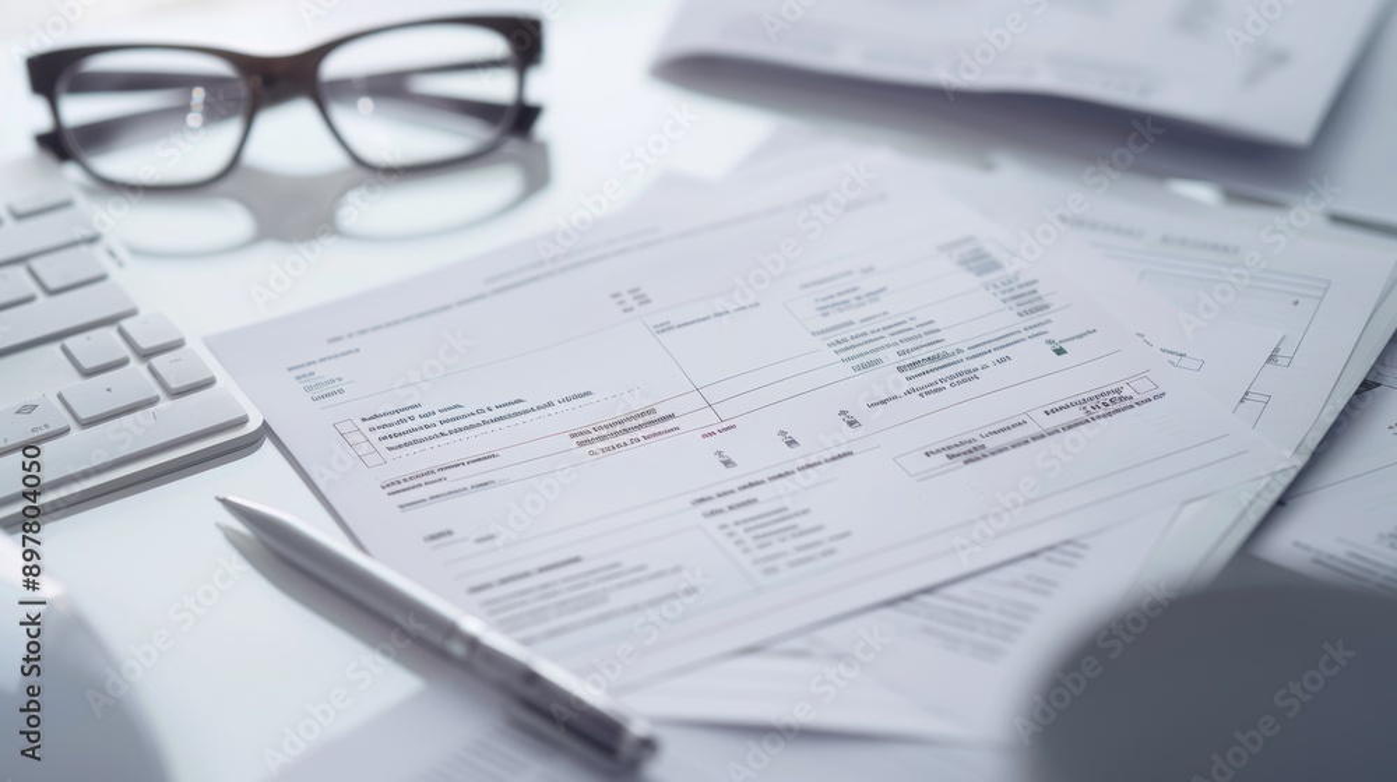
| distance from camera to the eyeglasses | 545 millimeters. |
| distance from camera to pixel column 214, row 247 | 474 millimeters. |
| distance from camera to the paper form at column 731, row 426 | 397 millimeters. |
